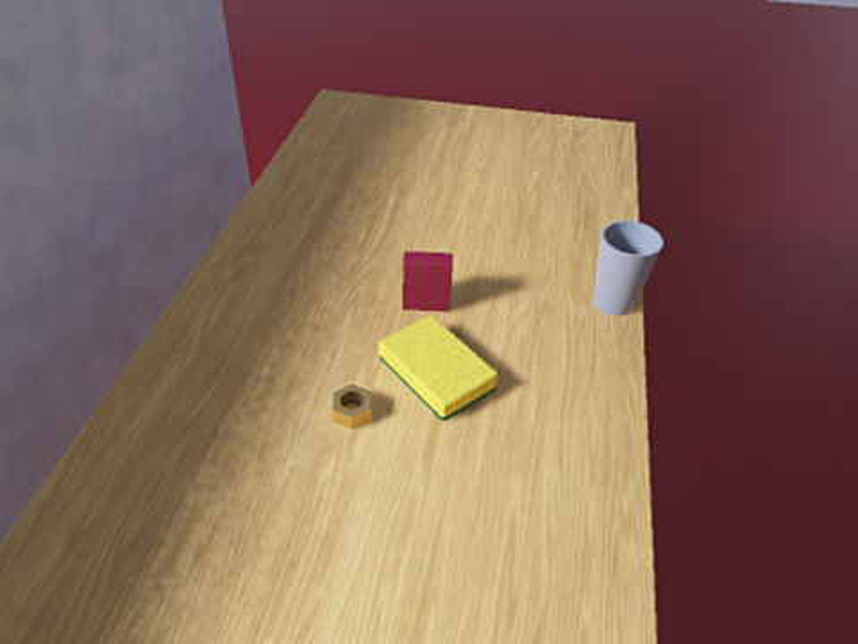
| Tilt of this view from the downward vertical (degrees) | 47 |
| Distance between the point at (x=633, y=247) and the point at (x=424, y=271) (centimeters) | 25 |
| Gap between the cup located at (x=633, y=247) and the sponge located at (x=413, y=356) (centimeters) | 18 |
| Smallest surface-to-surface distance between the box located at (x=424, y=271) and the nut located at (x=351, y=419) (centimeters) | 15 |
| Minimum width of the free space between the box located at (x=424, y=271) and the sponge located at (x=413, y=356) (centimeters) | 3 |
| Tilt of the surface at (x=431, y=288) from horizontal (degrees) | 90 |
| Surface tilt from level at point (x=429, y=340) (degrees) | 0 |
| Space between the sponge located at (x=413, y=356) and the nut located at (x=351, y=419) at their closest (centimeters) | 4 |
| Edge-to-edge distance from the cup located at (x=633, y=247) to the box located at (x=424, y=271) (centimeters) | 17 |
